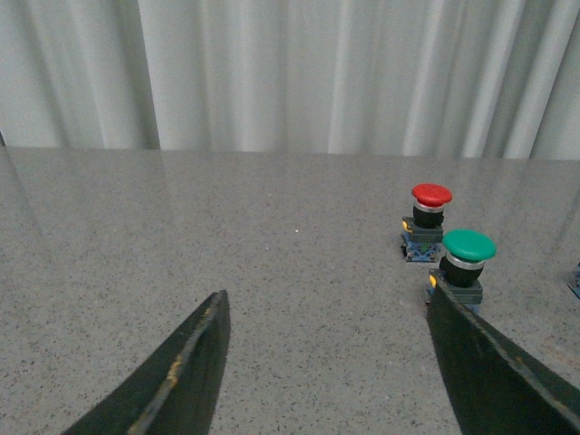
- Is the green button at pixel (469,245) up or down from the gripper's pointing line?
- You'd move down.
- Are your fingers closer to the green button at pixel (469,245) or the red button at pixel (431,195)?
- Closest is the green button.
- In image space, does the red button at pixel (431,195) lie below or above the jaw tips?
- The red button at pixel (431,195) appears above the jaw tips in the shot.
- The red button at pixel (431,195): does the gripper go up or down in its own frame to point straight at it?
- It's down in the gripper's frame.
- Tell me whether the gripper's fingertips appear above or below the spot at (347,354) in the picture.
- The gripper's fingertips appear above the spot at (347,354) in the picture.
